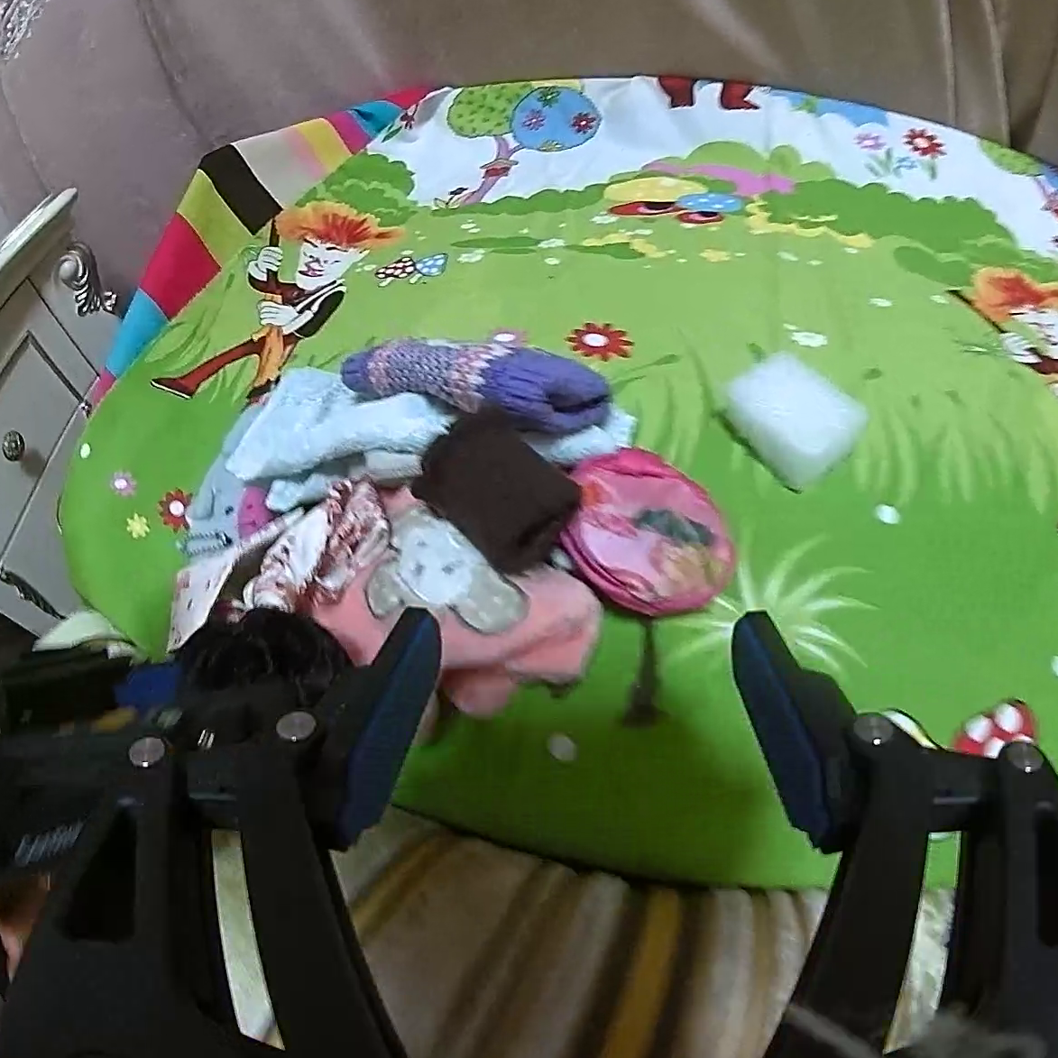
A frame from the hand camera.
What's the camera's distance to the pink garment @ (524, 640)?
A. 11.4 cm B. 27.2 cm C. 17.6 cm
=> C
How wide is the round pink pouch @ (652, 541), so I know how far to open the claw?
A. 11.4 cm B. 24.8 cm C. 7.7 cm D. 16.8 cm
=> C
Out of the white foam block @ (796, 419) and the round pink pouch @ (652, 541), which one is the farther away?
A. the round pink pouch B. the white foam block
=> B
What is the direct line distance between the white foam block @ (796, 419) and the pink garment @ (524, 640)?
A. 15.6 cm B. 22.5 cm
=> A
